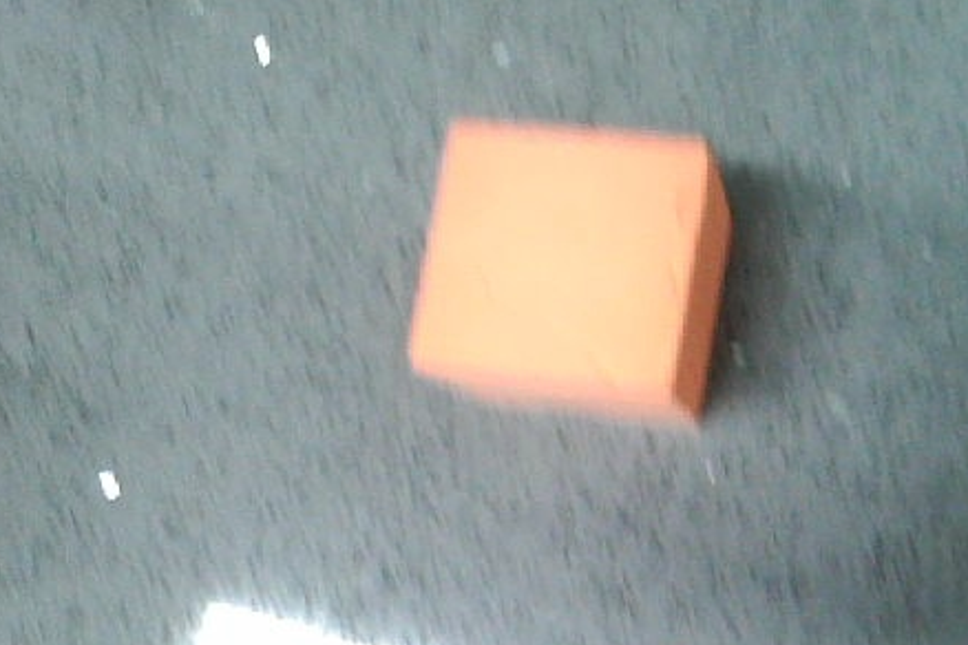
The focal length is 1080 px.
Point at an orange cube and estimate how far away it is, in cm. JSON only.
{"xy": [571, 270], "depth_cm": 24.1}
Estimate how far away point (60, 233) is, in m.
0.33
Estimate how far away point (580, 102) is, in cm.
30.1
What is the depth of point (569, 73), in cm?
30.2
